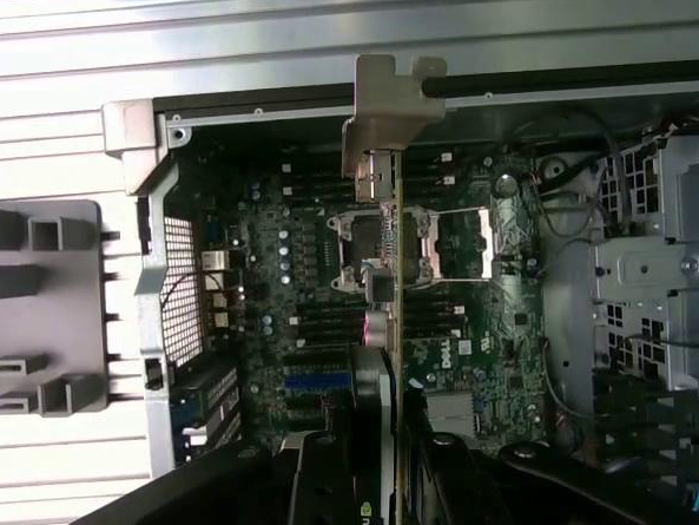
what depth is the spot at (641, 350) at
About 38.5 cm.

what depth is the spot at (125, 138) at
About 28.1 cm.

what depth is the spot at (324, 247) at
About 42.8 cm.

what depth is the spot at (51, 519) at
About 45.8 cm.

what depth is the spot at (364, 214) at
About 42.7 cm.

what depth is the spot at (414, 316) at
About 42.7 cm.

